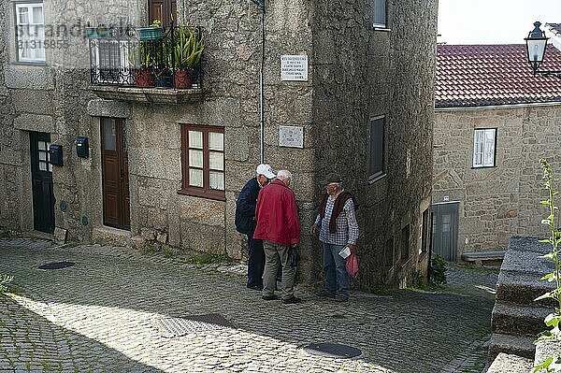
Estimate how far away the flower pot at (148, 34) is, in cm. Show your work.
Edge pixels: (137, 34), (163, 32)
Real size ≈ 37.7 cm
Apparent size = √((163 - 137)² + (34 - 32)²) = 26 px
Focal length ≈ 750 px
Distance = focal length · real size / apparent size = 750 · 37.7 / 26 = 1087.5 cm
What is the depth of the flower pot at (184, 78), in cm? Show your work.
Edge pixels: (183, 69), (183, 88)
Real size ≈ 28.2 cm
Apparent size = 88 - 69 = 19 px
Distance = focal length · real size / apparent size = 750 · 28.2 / 19 = 1113.2 cm
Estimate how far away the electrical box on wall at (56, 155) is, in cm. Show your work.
Edge pixels: (55, 144), (56, 166)
Real size ≈ 37.6 cm
Apparent size = √((56 - 55)² + (166 - 144)²) = 22 px
Distance = focal length · real size / apparent size = 750 · 37.6 / 22 = 1281.8 cm
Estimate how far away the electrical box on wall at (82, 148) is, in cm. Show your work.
Edge pixels: (81, 136), (82, 158)
Real size ≈ 36.5 cm
Apparent size = √((82 - 81)² + (158 - 136)²) = 22 px
Distance = focal length · real size / apparent size = 750 · 36.5 / 22 = 1244.3 cm
